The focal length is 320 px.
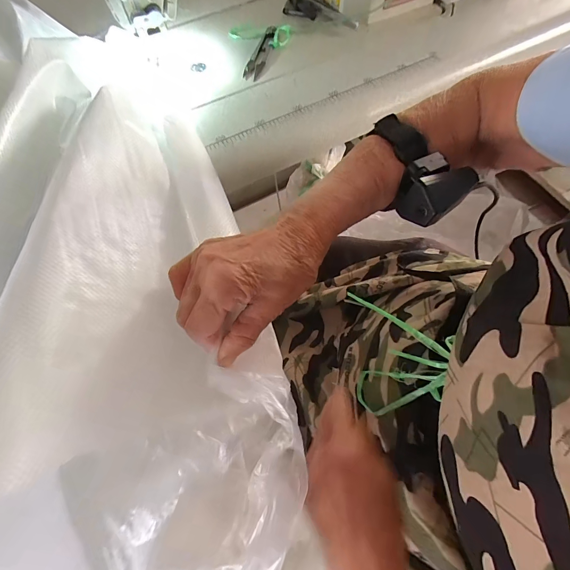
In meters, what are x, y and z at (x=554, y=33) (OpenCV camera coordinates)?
(0.360, -0.336, 0.433)

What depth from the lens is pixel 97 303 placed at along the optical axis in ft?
0.728

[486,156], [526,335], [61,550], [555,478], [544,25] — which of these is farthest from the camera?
[544,25]

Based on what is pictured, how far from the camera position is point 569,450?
0.151m

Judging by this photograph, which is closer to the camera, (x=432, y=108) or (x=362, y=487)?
(x=362, y=487)

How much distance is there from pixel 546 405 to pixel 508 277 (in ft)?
0.323

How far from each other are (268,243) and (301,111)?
22.9cm

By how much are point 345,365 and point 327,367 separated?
0.172 feet

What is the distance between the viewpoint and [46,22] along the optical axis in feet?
1.309

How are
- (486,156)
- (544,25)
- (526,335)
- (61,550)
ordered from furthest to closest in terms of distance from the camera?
(544,25), (486,156), (61,550), (526,335)

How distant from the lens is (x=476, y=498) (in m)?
0.191

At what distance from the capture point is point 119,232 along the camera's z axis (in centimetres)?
25.6

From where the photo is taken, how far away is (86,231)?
0.773 feet

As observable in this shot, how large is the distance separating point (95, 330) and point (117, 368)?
2.9cm

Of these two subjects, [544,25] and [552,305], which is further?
[544,25]

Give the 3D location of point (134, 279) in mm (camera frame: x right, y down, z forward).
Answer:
(-116, -4, 250)

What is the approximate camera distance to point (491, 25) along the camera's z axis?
416 mm

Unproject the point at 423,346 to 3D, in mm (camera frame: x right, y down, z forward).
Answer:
(124, 56, 291)

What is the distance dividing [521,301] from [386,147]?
15.1 centimetres

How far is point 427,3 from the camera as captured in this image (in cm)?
43.5

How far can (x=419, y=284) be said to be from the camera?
1.270 ft

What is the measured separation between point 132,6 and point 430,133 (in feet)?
1.090

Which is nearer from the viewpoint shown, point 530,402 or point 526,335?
point 530,402
